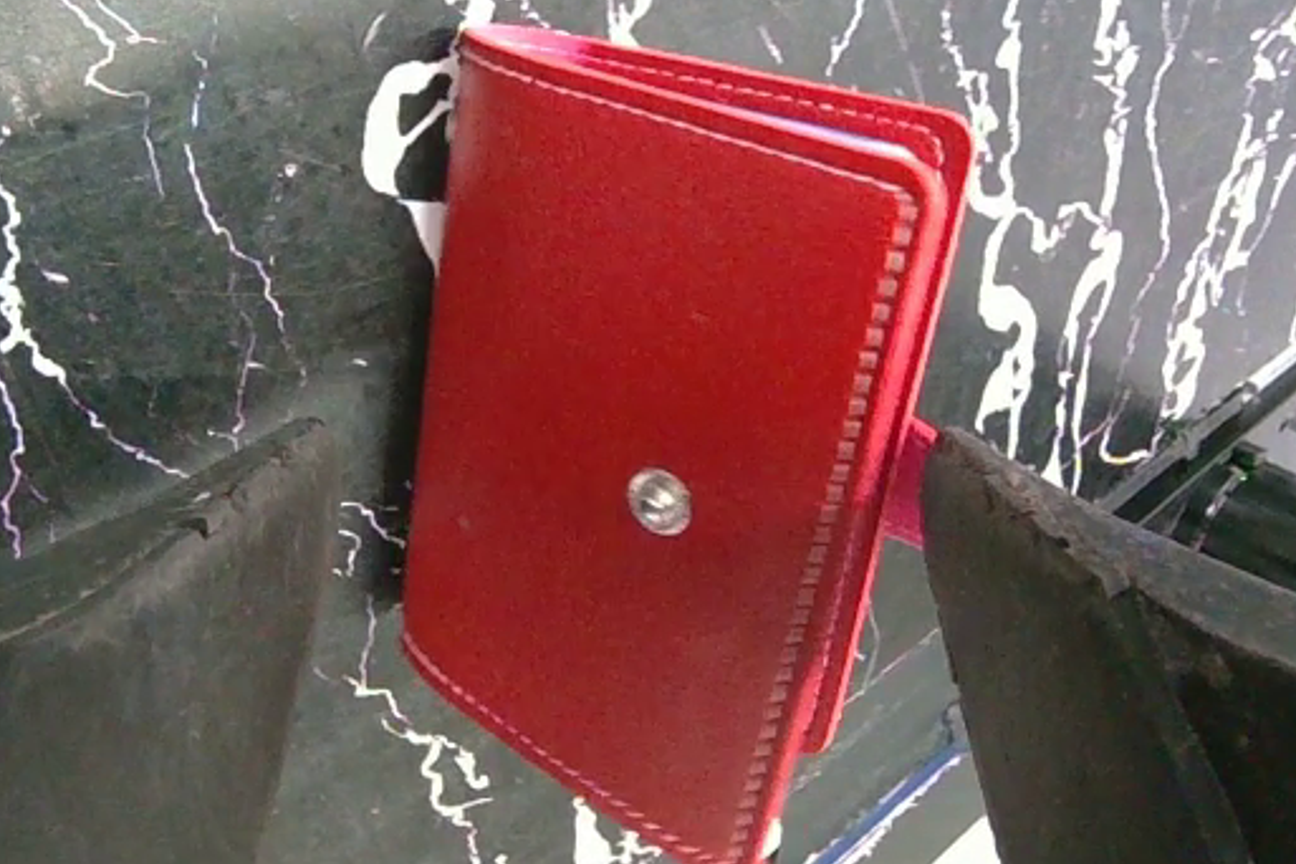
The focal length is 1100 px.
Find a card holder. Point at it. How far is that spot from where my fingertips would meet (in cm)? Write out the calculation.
Where the fingertips would meet: at (624, 439), depth ≈ 14.9 cm
Card holder: at (703, 208), depth ≈ 13.5 cm
Ahead = object depth - fingertip depth = 13.5 - 14.9 = -1.4 cm
Right of the fingertips ≈ 1.0 cm
Down from the fingertips ≈ -3.0 cm
Straight-line distance = sqrt(ahead^2 + right^2 + down^2) = sqrt((-1.4)^2 + 1.0^2 + (-3.0)^2) = 3.5 cm
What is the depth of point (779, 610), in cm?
14.3
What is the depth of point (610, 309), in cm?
14.6
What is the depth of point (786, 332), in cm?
13.3
